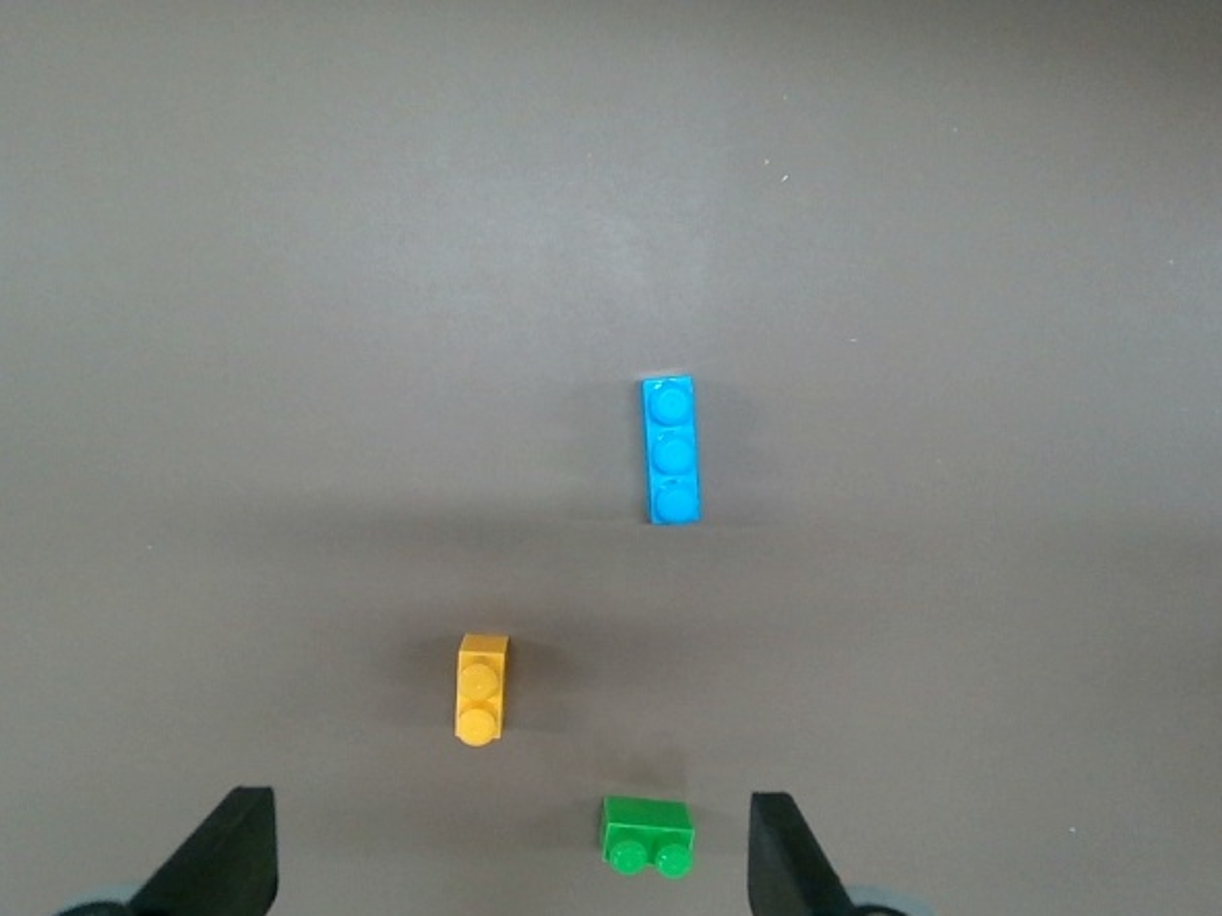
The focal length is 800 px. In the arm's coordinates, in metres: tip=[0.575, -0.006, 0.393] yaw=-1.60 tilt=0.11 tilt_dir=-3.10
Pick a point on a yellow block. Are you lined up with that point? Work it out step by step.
Yellow block: pixel (480, 691)
Going straight down, the gripper lands at: (547, 480)
Offset right in the picture ~ -0.045 m
Offset up in the picture ~ -0.130 m
Picture right, in the arm's axes = (cos(yaw), sin(yaw)) = (cos(-1.60), sin(-1.60)) = (-0.029, -1.000)
Picture up, in the arm's axes = (-sin(yaw), cos(yaw)) = (1.000, -0.029)
Move = offset right * picture right + offset up * picture up = -0.045 * (-0.029, -1.000) + (-0.130) * (1.000, -0.029) = (-0.129, 0.049) m
New position = tip + move = (0.575, -0.006) + (-0.129, 0.049) = (0.446, 0.043) m
Distance to move = sqrt((-0.129)**2 + 0.049**2) = 0.138 m
Lined up (within 0.02 m)? 0.138 >= 0.02, so no
